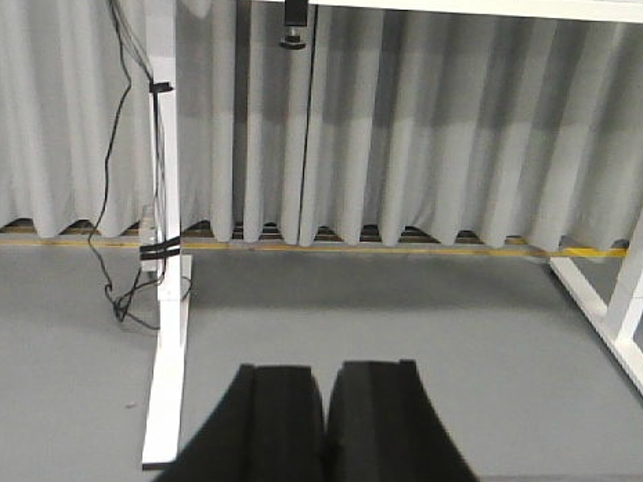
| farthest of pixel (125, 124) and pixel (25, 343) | pixel (125, 124) |
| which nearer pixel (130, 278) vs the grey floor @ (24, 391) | the grey floor @ (24, 391) |
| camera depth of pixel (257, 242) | 1.88 m |
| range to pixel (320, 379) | 1.46 m |
